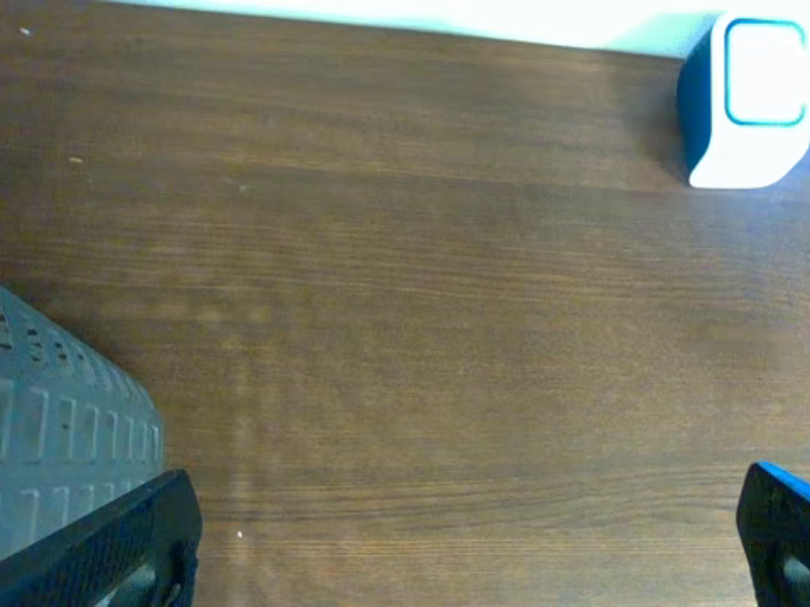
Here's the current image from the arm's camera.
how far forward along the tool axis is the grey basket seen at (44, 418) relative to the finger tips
92 millimetres
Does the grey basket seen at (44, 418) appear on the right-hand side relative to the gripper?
no
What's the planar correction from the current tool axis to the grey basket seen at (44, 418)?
left by 159 millimetres and down by 55 millimetres
